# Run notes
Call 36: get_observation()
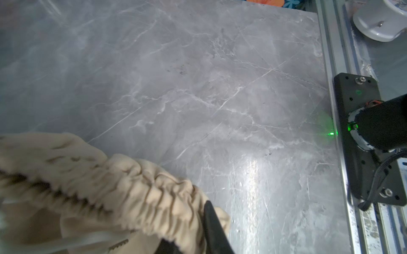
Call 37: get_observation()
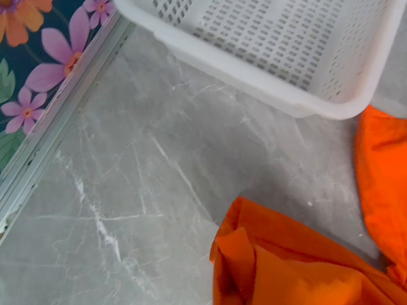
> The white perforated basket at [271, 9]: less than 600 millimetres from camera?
yep
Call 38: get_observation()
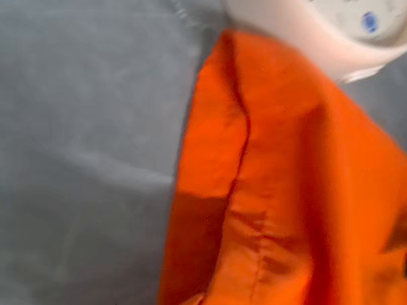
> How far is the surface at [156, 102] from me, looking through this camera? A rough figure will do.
168 millimetres
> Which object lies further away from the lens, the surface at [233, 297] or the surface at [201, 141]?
the surface at [201, 141]
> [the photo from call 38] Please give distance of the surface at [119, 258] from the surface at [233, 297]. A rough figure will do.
51 millimetres
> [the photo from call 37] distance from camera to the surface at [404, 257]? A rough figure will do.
251 millimetres
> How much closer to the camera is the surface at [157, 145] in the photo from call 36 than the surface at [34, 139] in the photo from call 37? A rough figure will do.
144 millimetres
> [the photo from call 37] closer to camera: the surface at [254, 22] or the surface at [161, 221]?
the surface at [161, 221]
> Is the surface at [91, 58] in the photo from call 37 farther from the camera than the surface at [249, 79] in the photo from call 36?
yep
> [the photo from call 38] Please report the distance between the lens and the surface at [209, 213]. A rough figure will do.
163 millimetres
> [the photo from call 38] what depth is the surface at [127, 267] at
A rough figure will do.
144 millimetres
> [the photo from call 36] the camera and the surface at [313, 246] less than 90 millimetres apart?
nope
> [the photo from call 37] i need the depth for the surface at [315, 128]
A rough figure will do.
320 millimetres
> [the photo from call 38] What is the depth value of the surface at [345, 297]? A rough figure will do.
159 millimetres
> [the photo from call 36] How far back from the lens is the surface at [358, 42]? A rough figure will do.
286 millimetres
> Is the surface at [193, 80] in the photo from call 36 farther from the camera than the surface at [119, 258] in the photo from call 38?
yep
